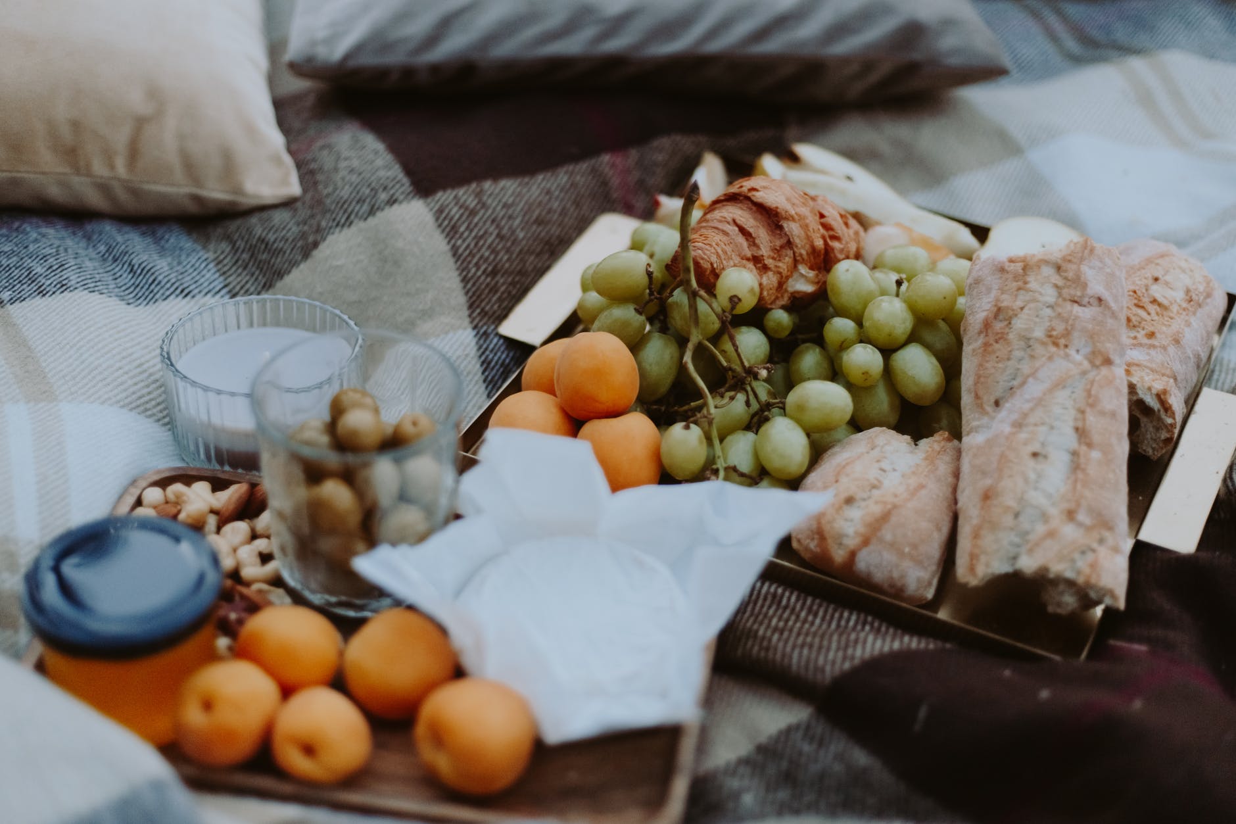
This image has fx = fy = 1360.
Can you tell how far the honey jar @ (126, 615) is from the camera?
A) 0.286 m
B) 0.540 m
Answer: B) 0.540 m
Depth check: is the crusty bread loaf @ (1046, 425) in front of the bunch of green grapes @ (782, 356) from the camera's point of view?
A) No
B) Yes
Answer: B) Yes
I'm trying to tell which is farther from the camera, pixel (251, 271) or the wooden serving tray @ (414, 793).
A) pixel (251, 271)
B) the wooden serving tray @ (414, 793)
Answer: A) pixel (251, 271)
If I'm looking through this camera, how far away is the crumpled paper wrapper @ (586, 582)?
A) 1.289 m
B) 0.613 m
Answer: B) 0.613 m
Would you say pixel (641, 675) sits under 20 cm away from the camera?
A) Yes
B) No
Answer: B) No
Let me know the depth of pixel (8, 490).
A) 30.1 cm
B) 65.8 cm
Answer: B) 65.8 cm
